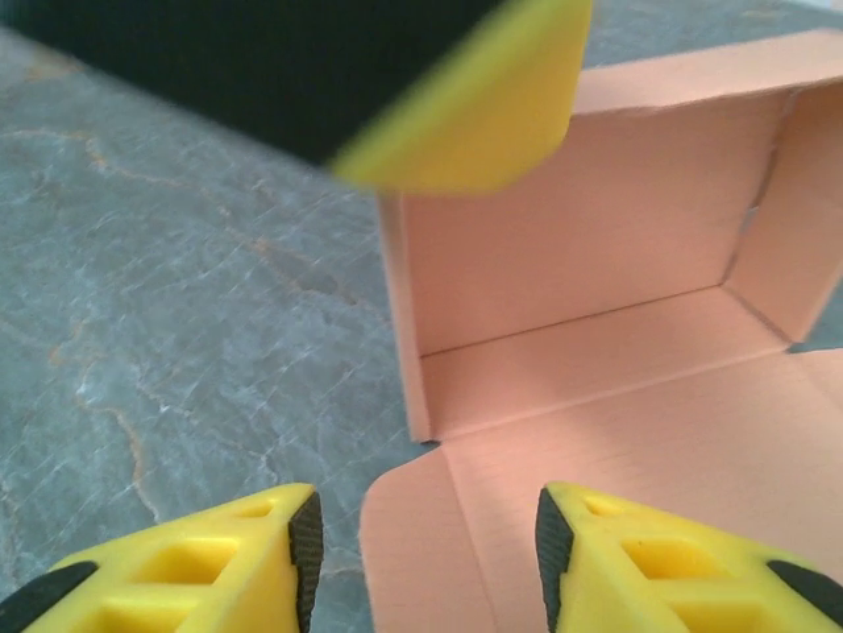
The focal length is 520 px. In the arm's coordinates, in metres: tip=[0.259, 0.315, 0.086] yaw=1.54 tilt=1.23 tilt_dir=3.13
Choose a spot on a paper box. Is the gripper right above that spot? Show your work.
Paper box: at (601, 315)
Spot straight below the gripper: (444, 614)
Gap right in the picture ≈ 0.070 m
Gap up in the picture ≈ 0.111 m
Picture right, in the arm's axes = (cos(yaw), sin(yaw)) = (cos(1.54), sin(1.54)) = (0.031, 1.000)
Picture up, in the arm's axes = (-sin(yaw), cos(yaw)) = (-1.000, 0.031)
Move = gap right · picture right + gap up · picture up = 0.070 · (0.031, 1.000) + 0.111 · (-1.000, 0.031) = (-0.109, 0.073) m
Target = tip + move = (0.259, 0.315) + (-0.109, 0.073) = (0.150, 0.388) m
Length of the move = √((-0.109)² + 0.073²) = 0.131 m
Lined up (within 0.02 m)? 0.131 ≥ 0.02, so no
